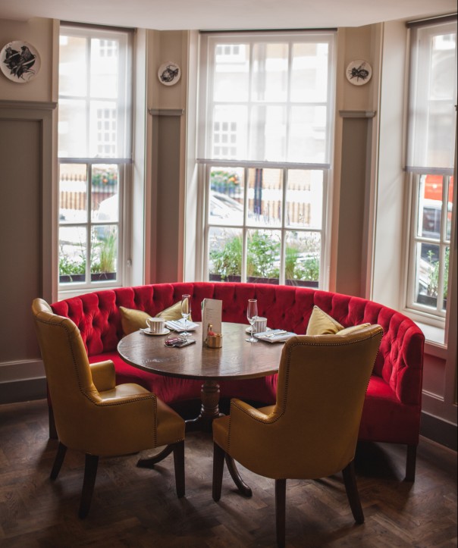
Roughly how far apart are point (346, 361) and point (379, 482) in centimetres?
115

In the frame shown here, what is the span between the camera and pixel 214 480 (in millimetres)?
3383

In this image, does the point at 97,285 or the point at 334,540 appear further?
the point at 97,285

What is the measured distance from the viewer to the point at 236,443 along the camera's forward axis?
3178 millimetres

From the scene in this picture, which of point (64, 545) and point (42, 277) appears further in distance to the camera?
point (42, 277)

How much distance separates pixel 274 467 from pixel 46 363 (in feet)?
4.22

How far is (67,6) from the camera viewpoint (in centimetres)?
411

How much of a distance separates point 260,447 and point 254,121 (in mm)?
2879

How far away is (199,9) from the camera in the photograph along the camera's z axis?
13.3ft

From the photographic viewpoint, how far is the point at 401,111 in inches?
187

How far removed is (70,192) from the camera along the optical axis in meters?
5.09

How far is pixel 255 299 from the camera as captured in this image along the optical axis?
4934mm

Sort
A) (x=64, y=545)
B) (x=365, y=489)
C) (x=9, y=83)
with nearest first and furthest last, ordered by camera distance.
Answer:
(x=64, y=545) < (x=365, y=489) < (x=9, y=83)

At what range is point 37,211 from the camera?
4.75 metres

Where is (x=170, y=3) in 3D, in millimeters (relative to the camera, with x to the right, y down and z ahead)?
(-351, -1638, 3924)

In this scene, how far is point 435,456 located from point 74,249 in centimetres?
305

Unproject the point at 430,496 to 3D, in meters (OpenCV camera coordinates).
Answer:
(1.09, 1.21, 3.52)

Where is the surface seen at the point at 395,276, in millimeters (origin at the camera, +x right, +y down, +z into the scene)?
(1263, 17, 4922)

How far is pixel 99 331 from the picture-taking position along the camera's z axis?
448 centimetres

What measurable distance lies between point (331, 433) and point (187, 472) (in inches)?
43.1

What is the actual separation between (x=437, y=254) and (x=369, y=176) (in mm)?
747

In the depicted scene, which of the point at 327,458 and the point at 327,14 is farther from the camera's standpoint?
the point at 327,14

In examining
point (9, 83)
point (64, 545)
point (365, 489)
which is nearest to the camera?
point (64, 545)
